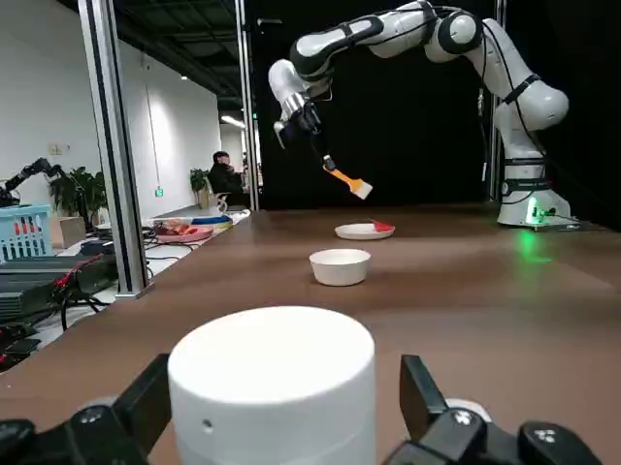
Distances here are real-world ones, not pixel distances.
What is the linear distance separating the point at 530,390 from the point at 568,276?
41.5cm

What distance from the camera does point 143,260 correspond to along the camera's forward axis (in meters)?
0.707

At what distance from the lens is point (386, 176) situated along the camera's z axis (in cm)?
182.2

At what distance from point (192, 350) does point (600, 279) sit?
762mm

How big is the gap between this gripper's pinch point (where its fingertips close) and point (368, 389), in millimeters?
50

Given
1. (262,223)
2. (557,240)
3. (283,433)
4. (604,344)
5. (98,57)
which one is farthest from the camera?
(262,223)

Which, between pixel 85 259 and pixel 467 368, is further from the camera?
pixel 85 259

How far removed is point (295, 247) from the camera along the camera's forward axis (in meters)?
1.040

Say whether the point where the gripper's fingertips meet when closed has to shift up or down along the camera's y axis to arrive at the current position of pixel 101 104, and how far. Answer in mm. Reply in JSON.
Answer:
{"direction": "up", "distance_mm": 276}

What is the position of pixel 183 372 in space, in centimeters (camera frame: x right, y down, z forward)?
(-3.8, 4.0, 11.1)

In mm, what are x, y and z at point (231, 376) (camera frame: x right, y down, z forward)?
(-23, 40, 109)

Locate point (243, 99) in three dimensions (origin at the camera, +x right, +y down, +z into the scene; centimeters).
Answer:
(-32.6, -65.3, 176.5)

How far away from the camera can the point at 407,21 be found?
0.925 metres

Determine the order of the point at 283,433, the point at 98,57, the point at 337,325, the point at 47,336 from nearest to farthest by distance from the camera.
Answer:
the point at 283,433 < the point at 337,325 < the point at 47,336 < the point at 98,57

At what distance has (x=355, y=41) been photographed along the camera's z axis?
884 mm

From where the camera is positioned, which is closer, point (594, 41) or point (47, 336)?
point (47, 336)

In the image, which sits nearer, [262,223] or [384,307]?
[384,307]

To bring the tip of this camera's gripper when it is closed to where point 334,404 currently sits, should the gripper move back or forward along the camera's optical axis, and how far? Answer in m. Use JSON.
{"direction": "back", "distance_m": 0.053}

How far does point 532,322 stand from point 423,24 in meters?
0.785

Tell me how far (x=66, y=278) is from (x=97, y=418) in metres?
0.687

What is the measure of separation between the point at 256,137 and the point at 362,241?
0.998 meters

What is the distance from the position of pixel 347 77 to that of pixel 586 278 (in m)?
1.392

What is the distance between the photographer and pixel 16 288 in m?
0.605

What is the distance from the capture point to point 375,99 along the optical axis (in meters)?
1.753

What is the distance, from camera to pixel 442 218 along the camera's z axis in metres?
1.376

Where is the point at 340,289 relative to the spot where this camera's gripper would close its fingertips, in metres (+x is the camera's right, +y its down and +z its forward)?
(0.059, 0.043, 0.529)

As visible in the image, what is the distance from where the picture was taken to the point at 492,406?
1.128 feet
